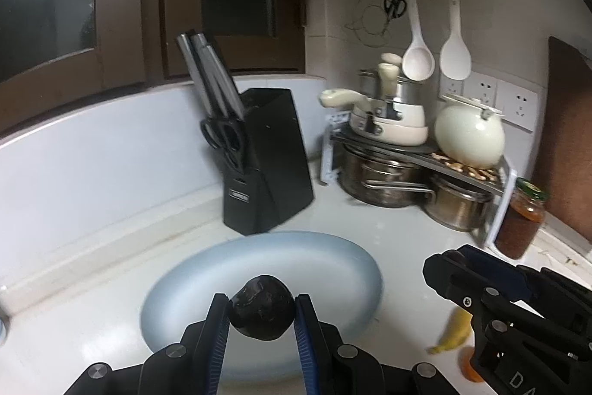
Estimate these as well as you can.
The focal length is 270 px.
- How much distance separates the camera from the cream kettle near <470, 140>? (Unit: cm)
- It's 34.7 centimetres away.
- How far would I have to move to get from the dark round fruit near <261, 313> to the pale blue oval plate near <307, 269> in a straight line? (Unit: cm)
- Best guess: 26.9 centimetres.
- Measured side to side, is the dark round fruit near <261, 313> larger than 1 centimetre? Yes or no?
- Yes.
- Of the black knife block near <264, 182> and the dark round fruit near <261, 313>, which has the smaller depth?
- The dark round fruit sits closer.
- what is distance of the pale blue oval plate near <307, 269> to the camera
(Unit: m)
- It's 0.368 metres away.
